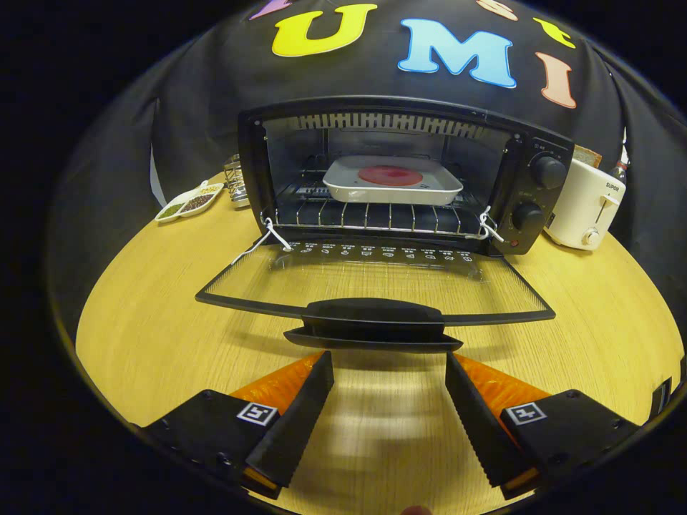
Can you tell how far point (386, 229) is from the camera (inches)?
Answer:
9.2 in
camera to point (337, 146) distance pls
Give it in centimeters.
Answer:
40.3 cm
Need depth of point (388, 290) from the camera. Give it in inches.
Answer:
8.8 in
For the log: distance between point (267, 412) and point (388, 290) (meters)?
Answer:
0.176 m
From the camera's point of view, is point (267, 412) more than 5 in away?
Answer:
no
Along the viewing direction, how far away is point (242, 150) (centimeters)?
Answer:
20.0 cm
